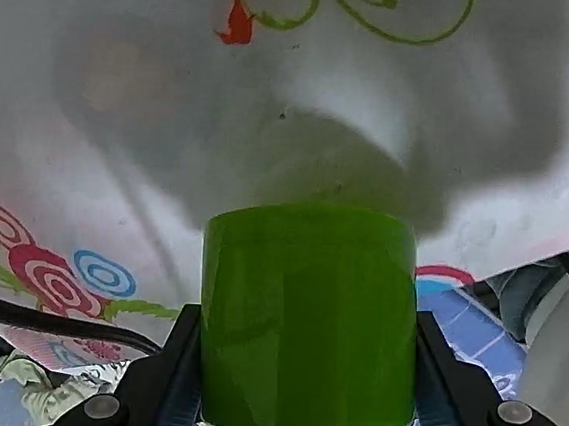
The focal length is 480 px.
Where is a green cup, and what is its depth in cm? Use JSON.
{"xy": [306, 321], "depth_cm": 8.6}
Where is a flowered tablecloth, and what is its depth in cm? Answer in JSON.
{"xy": [144, 28], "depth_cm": 9.6}
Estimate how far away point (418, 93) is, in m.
0.096
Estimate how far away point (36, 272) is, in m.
0.186
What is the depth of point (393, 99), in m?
0.098
